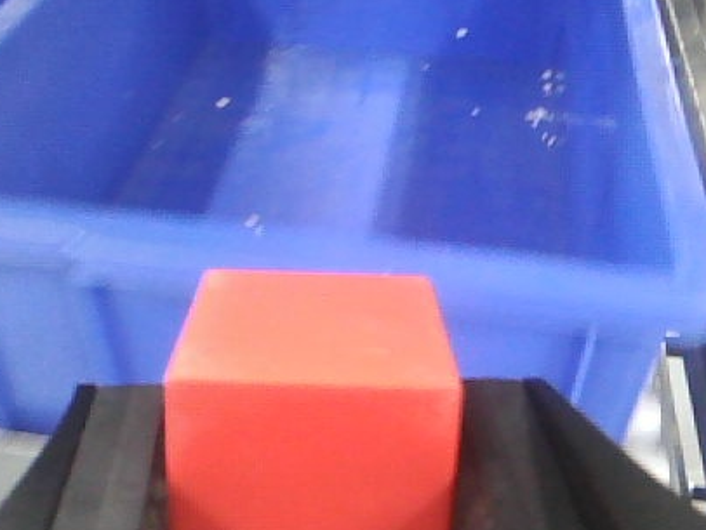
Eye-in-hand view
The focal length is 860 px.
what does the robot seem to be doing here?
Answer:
putting a block into a bin
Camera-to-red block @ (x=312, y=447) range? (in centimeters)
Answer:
10.1 cm
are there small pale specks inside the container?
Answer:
yes, there are a few small pale specks in it.
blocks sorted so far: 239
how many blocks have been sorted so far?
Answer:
239 blocks
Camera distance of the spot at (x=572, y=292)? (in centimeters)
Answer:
30.4 cm
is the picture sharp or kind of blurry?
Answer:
kind of blurry
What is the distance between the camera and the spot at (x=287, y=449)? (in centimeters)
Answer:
10.1 cm
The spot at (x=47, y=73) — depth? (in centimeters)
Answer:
46.3 cm
